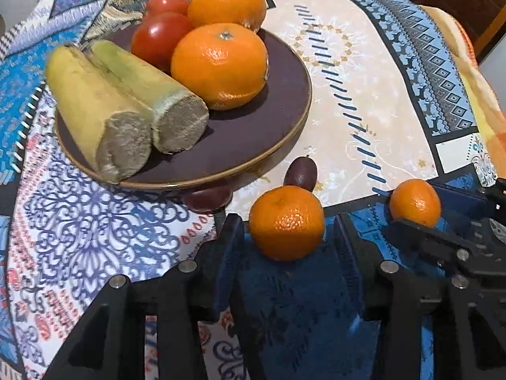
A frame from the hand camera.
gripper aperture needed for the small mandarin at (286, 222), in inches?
1.4 inches.
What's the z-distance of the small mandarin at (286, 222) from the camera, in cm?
10.4 centimeters.
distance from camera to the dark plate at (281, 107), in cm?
16.1 centimeters.
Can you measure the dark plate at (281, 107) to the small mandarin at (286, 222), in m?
0.084 meters.
